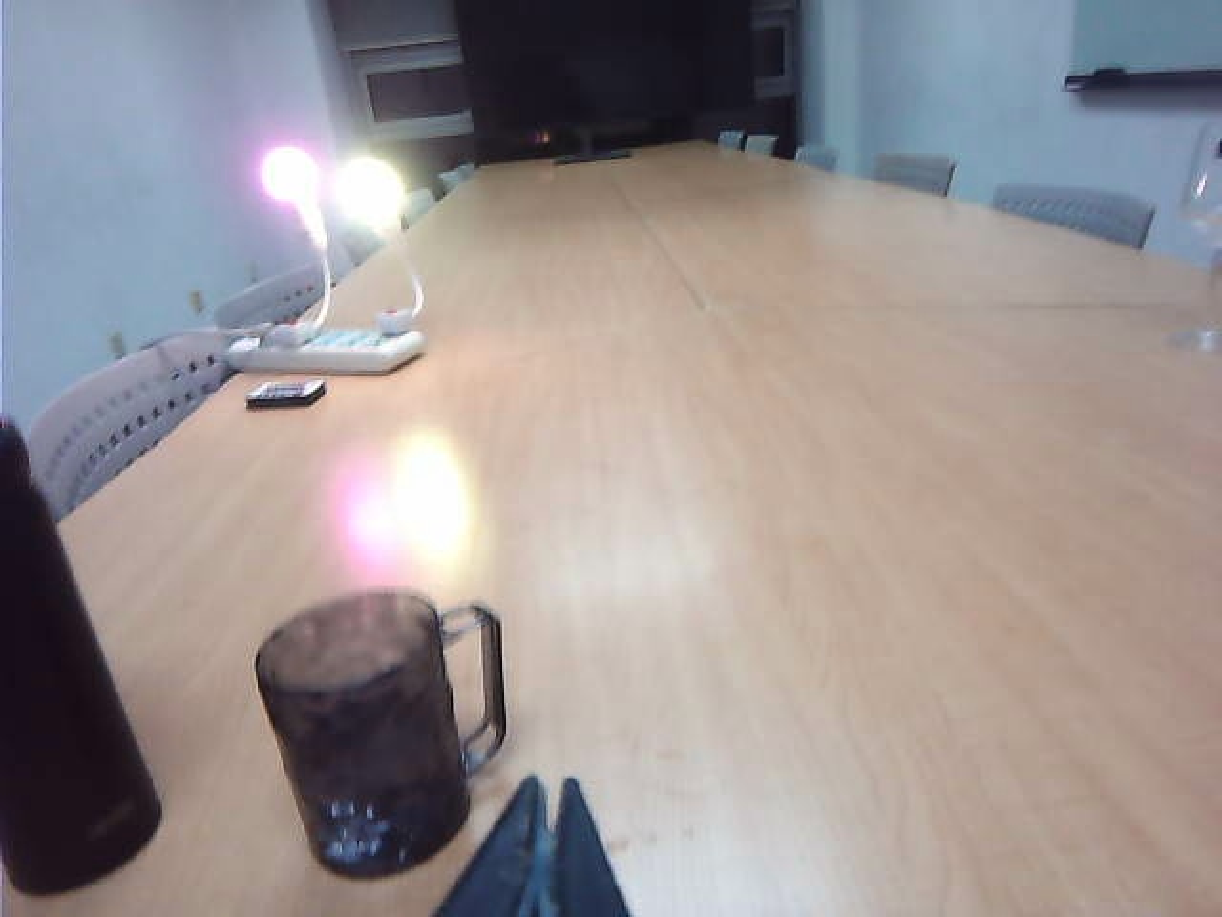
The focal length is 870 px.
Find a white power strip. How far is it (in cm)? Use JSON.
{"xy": [340, 352], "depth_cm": 120.1}
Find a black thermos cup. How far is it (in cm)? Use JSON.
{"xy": [79, 797], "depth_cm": 38.2}
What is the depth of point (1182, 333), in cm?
96.3
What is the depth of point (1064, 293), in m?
1.181
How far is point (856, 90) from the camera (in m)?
5.146
